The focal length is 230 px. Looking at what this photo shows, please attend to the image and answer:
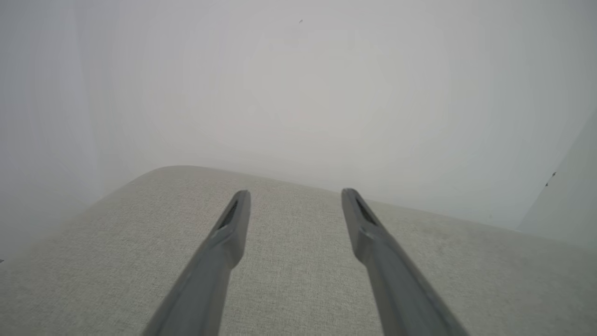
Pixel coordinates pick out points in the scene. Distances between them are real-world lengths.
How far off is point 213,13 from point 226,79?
0.138m

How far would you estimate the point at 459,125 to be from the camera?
22.82 inches

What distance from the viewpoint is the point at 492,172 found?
2.074 feet

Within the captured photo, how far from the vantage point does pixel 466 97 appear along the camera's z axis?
55.0cm

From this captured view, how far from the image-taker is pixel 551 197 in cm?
61.5

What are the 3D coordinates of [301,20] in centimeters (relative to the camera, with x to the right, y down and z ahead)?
(0.5, -30.3, 49.6)

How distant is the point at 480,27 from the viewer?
487mm

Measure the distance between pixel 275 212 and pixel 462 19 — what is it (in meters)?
0.562

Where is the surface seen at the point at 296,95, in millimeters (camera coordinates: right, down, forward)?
(-7, -156, 565)

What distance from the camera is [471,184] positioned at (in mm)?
649

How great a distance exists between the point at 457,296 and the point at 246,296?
241 millimetres

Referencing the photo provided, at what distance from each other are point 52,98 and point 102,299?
1.896 ft

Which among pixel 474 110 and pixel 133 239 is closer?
pixel 133 239

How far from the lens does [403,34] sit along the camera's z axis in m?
0.500

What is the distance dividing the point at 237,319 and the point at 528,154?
808 mm

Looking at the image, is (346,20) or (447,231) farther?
(346,20)

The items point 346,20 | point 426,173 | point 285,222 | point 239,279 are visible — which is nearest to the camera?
point 239,279

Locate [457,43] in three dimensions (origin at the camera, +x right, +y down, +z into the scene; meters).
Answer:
(0.354, -0.259, 0.503)

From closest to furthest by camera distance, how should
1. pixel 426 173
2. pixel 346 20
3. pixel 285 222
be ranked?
pixel 285 222
pixel 346 20
pixel 426 173

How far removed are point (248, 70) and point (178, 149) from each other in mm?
300

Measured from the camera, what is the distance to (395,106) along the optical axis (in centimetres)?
56.6

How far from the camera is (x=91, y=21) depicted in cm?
50.1

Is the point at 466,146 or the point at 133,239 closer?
the point at 133,239
